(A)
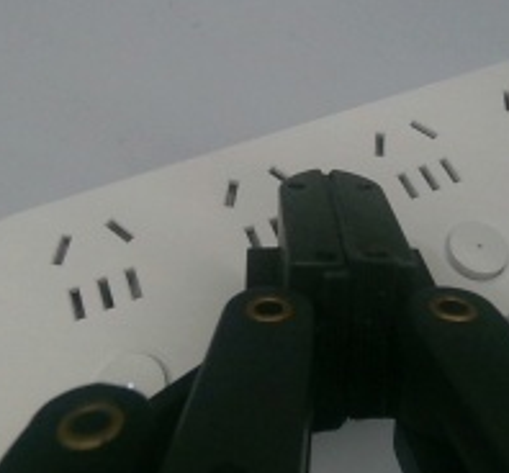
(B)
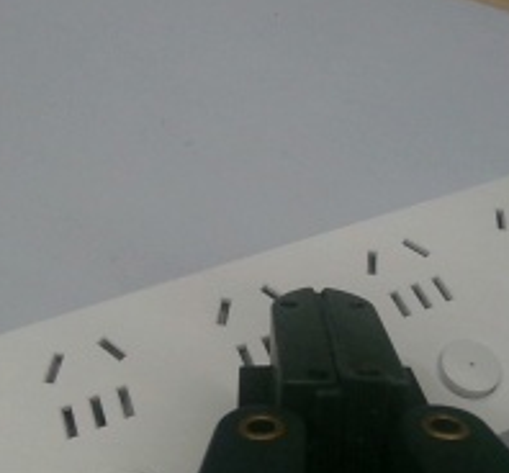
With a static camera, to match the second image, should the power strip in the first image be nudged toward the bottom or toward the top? Toward the bottom.
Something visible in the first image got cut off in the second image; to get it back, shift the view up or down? Down.
